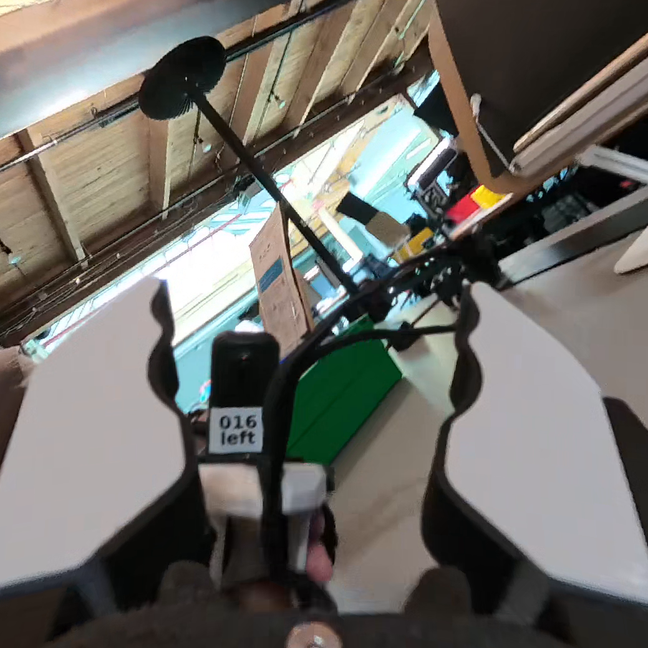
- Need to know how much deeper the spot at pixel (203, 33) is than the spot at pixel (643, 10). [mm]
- 2294 millimetres
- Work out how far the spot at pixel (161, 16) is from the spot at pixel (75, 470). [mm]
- 3087 millimetres
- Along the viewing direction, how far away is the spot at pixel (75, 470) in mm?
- 74 millimetres
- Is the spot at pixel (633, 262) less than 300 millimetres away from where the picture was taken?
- No
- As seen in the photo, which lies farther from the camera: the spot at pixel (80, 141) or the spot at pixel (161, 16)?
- The spot at pixel (80, 141)
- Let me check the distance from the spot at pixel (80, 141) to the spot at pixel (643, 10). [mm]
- 5016 millimetres
